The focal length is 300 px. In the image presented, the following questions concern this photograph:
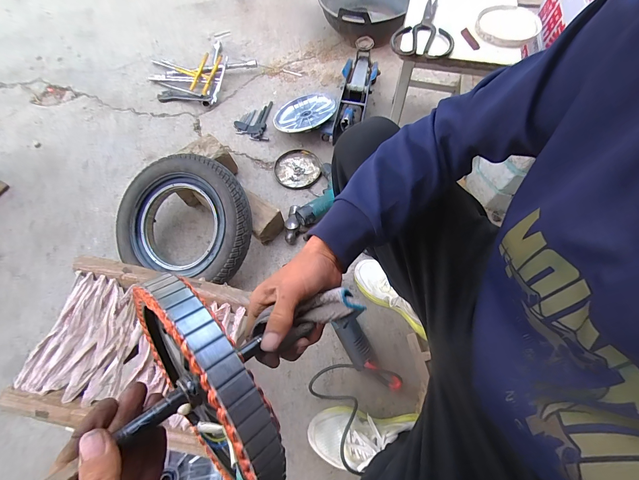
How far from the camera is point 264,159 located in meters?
0.947

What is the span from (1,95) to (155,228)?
37.39 inches

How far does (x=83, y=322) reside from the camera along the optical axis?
1.493ft

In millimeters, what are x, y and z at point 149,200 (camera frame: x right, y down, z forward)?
(-424, -99, 743)

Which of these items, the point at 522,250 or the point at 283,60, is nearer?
the point at 522,250

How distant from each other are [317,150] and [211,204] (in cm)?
39.0

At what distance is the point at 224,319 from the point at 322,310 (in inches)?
8.08

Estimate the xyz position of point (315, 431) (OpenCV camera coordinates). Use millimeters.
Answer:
(-9, 385, 599)

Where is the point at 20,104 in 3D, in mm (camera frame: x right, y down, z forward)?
(-1110, -504, 1103)

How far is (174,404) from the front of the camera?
235 mm

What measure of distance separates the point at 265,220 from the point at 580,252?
0.629 m

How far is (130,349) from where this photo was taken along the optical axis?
44.5 cm

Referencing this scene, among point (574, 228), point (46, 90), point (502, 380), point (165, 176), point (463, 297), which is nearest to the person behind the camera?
point (574, 228)

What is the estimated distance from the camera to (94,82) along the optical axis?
3.600 ft

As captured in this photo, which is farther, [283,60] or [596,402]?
[283,60]

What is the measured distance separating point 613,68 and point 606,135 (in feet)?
0.135

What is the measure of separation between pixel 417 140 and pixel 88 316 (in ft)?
1.775

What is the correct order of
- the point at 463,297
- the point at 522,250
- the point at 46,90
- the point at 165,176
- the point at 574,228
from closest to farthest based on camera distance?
the point at 574,228, the point at 522,250, the point at 463,297, the point at 165,176, the point at 46,90

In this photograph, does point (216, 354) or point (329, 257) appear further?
point (329, 257)

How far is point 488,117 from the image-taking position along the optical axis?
0.289 metres

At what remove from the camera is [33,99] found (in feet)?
3.641

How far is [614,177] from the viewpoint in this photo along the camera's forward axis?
192 millimetres

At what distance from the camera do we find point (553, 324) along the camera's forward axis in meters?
0.247
